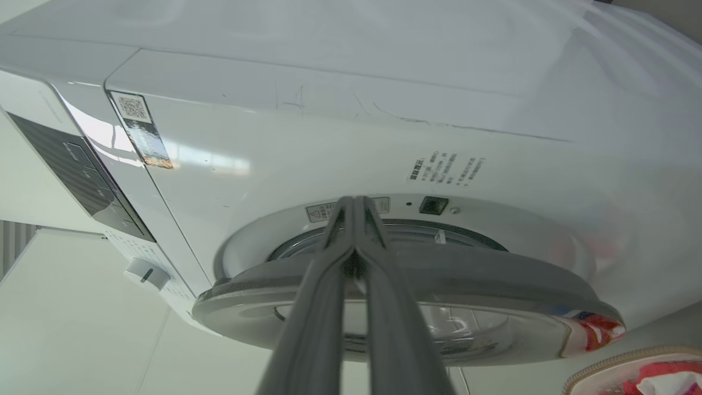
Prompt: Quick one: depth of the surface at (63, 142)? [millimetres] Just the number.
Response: 210

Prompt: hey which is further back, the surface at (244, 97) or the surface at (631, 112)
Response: surface at (631, 112)

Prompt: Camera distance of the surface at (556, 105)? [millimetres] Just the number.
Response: 220

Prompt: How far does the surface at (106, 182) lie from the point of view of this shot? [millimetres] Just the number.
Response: 245

